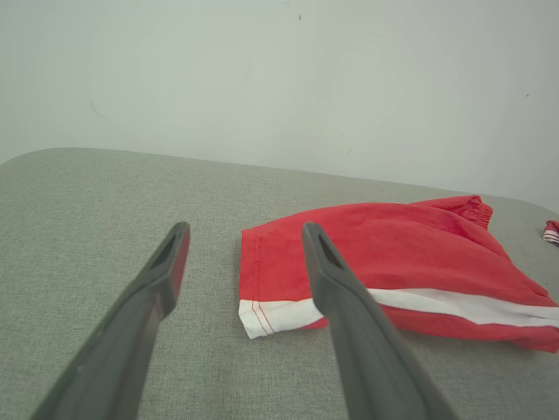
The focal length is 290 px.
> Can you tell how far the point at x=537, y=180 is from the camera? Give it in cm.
Roughly 81.6 cm from the viewpoint.
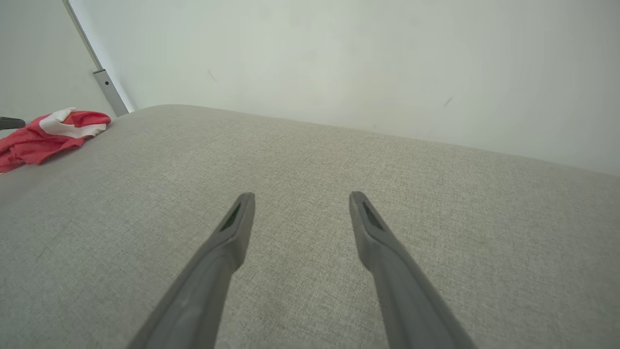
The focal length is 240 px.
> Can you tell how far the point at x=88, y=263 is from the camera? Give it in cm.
Roughly 17.1 cm from the viewpoint.
